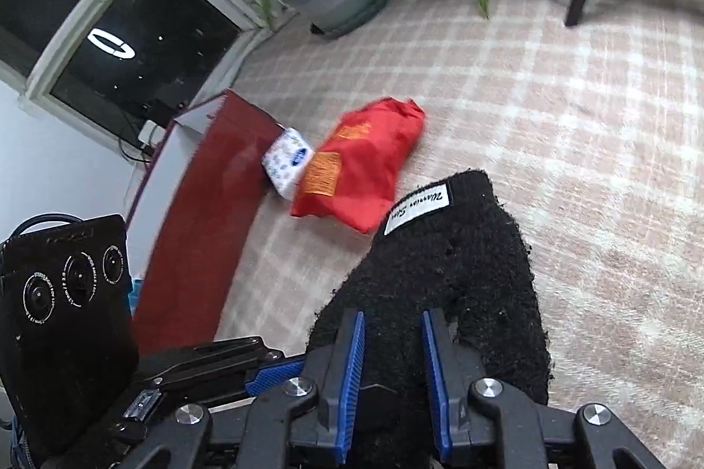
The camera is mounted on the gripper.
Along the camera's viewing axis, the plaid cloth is 0.181 m out.
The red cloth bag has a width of 0.067 m.
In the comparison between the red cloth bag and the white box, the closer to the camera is the red cloth bag.
